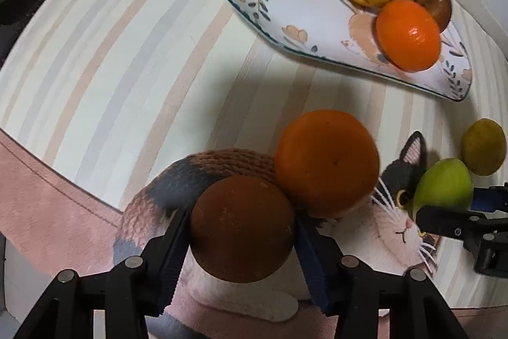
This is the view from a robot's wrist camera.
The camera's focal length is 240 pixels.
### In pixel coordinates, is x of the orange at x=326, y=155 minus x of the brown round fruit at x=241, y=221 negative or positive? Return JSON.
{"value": "positive"}

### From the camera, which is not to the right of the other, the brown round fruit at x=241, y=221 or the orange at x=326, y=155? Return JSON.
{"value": "the brown round fruit"}

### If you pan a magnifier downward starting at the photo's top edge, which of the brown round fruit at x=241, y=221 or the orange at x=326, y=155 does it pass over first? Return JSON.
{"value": "the orange"}

